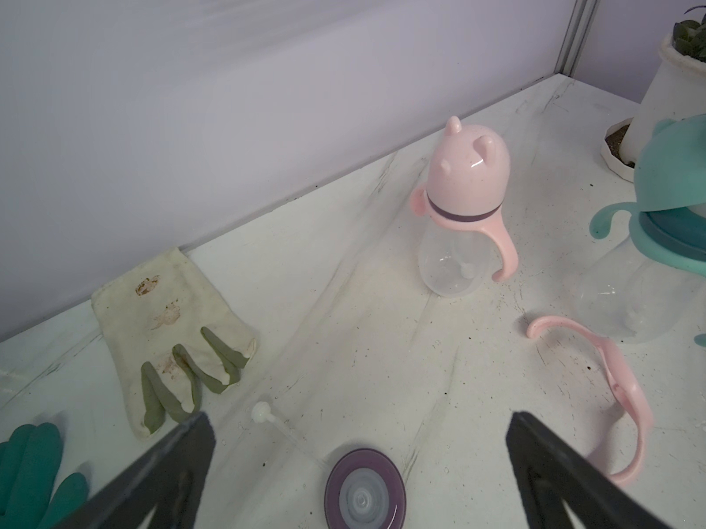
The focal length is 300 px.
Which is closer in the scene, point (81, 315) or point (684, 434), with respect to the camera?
point (684, 434)

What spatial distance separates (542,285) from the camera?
0.348 metres

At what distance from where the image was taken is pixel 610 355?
0.237 meters

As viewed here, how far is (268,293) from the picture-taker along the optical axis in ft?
1.329

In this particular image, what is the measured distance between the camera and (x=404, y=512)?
0.244 m

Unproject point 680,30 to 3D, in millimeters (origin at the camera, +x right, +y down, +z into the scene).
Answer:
(400, -268, 343)

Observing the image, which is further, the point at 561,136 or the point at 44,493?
the point at 561,136

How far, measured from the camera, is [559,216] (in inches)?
15.83

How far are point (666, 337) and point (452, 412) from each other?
234 millimetres

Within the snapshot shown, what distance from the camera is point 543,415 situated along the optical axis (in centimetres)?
27.2

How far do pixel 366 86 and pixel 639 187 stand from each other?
0.390 m

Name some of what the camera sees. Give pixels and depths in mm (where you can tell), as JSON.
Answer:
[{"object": "mint baby bottle", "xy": [664, 294]}, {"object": "purple nipple collar", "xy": [366, 490], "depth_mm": 240}]

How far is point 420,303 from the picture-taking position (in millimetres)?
361

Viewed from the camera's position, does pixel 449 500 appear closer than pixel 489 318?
Yes

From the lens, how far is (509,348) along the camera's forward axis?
0.312 meters

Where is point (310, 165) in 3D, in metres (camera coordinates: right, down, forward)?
(-0.073, -0.162, 0.520)

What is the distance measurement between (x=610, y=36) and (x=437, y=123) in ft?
1.236

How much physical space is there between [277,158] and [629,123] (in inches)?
22.66
